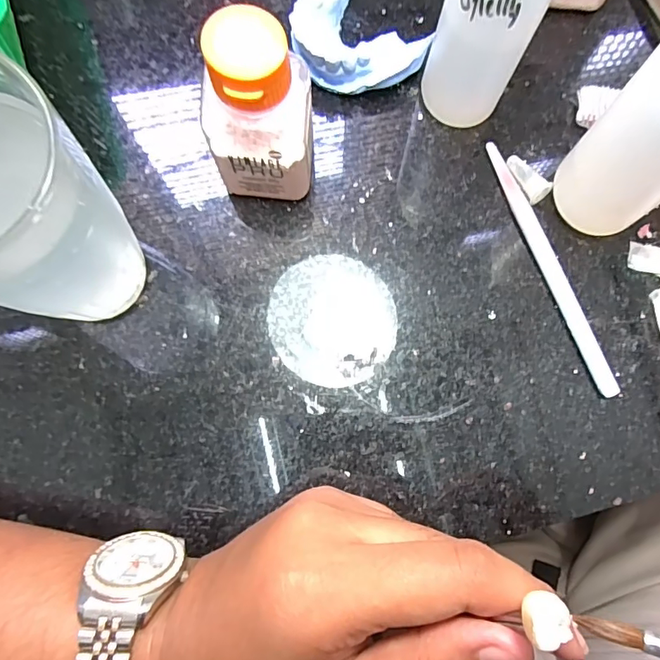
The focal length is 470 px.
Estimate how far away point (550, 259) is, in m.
0.23
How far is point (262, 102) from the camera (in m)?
0.17
